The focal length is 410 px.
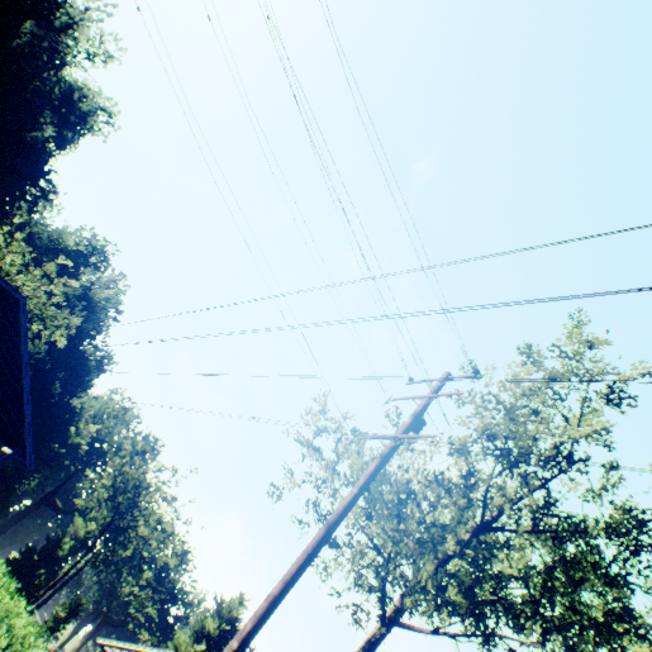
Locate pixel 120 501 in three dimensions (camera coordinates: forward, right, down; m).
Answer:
(55.52, -28.66, 24.32)

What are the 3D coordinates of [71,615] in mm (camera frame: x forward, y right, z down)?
(52727, -33636, 38011)

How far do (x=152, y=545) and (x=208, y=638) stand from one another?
1943cm

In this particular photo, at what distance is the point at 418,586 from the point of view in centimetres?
1277

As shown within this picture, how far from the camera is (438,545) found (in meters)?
13.0

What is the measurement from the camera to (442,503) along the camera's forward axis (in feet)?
42.5

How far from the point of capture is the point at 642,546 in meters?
14.8

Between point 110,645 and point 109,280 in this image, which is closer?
point 110,645

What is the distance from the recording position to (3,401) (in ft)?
45.5

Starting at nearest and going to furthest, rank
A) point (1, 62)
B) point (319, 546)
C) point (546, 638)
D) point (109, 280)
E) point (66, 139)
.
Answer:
point (319, 546) → point (546, 638) → point (1, 62) → point (66, 139) → point (109, 280)

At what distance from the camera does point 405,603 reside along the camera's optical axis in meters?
14.7

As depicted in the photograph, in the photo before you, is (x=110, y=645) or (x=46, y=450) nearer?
(x=110, y=645)

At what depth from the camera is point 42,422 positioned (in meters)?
55.4

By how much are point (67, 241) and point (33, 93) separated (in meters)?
32.5

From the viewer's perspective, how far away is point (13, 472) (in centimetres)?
7023

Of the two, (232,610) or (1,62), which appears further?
(232,610)

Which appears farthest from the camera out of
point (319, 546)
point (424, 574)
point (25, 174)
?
point (25, 174)

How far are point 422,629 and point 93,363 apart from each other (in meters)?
63.0

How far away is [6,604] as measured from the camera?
16.5 meters

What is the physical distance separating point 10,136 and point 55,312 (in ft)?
72.6

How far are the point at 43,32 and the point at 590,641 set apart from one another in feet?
182

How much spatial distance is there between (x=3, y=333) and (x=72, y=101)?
5034cm

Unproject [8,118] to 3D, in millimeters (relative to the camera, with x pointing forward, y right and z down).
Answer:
(37007, -31013, -20247)
